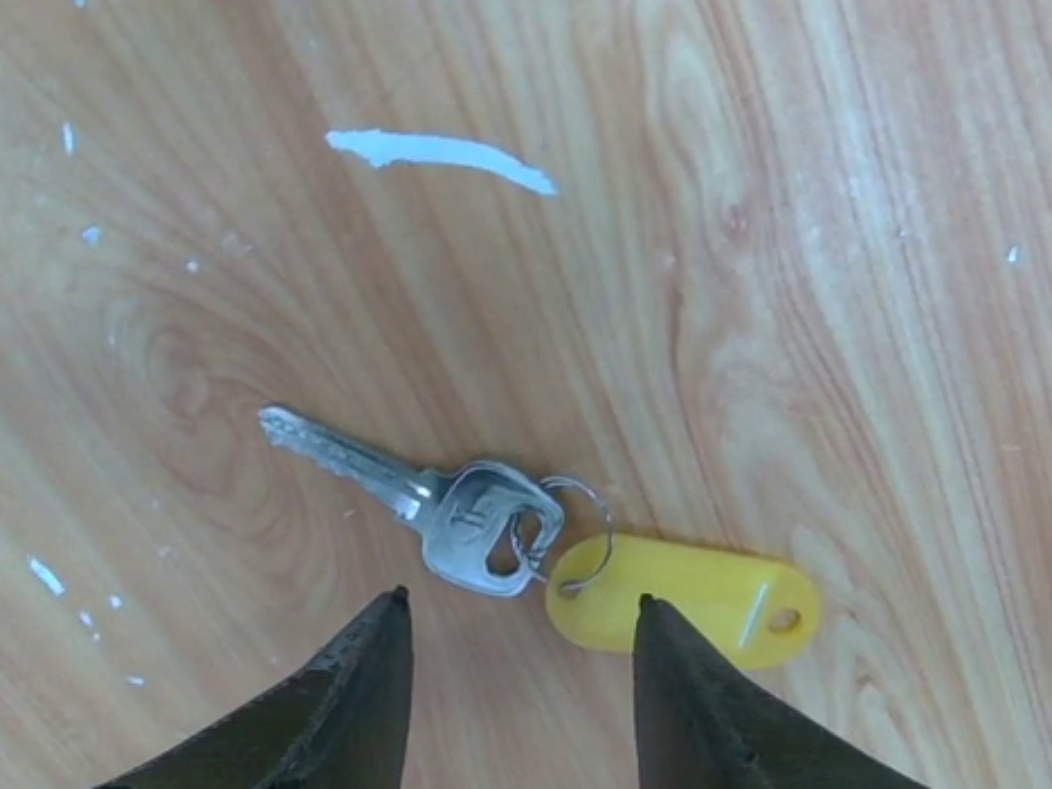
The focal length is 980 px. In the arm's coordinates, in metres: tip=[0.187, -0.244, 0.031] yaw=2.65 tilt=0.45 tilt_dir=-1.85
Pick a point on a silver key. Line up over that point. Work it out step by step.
Silver key: at (457, 506)
Where the gripper would land: (535, 548)
Gap right in the picture ~ -0.013 m
Gap up in the picture ~ 0.008 m
Picture right, in the arm's axes = (cos(yaw), sin(yaw)) = (cos(2.65), sin(2.65)) = (-0.882, 0.472)
Picture up, in the arm's axes = (-sin(yaw), cos(yaw)) = (-0.472, -0.882)
Move = gap right * picture right + gap up * picture up = -0.013 * (-0.882, 0.472) + 0.008 * (-0.472, -0.882) = (0.008, -0.013) m
Target = tip + move = (0.187, -0.244) + (0.008, -0.013) = (0.195, -0.257) m
Length of the move = sqrt(0.008**2 + (-0.013)**2) = 0.015 m
Lined up already (within 0.02 m)? 0.015 < 0.02, so yes
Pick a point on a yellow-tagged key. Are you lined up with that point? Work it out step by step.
Yellow-tagged key: at (742, 596)
Where the gripper would land: (535, 548)
Gap right in the picture ~ 0.037 m
Gap up in the picture ~ -0.007 m
Picture right, in the arm's axes = (cos(yaw), sin(yaw)) = (cos(2.65), sin(2.65)) = (-0.882, 0.472)
Picture up, in the arm's axes = (-sin(yaw), cos(yaw)) = (-0.472, -0.882)
Move = gap right * picture right + gap up * picture up = 0.037 * (-0.882, 0.472) + (-0.007) * (-0.472, -0.882) = (-0.029, 0.024) m
Target = tip + move = (0.187, -0.244) + (-0.029, 0.024) = (0.158, -0.220) m
Length of the move = sqrt((-0.029)**2 + 0.024**2) = 0.038 m
Lined up (within 0.02 m)? 0.038 >= 0.02, so no
